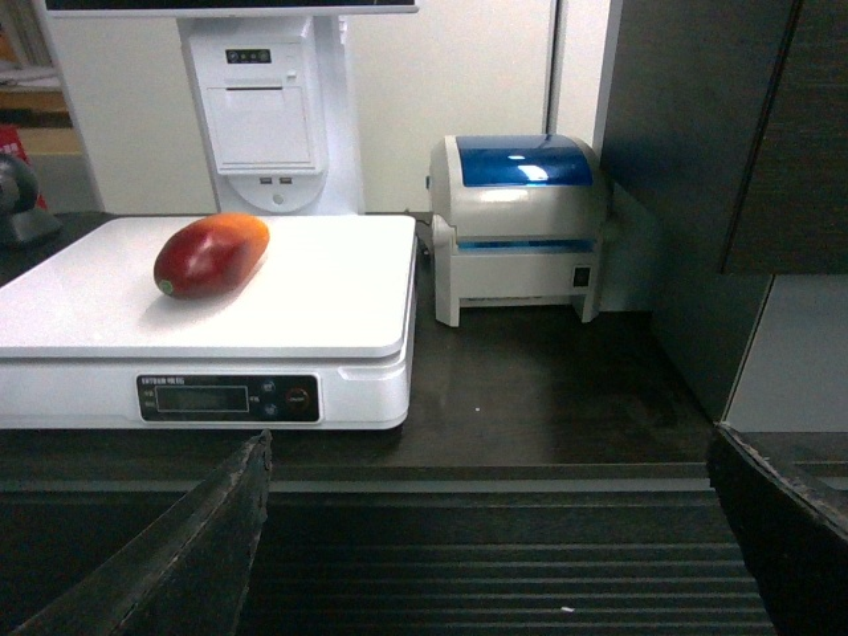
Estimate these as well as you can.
Check: the printer located at (518,220) lies to the left of the end effector?

nope

Along the approach direction, how far is the printer located at (518,220) past the fingertips? [centimetres]

41.0

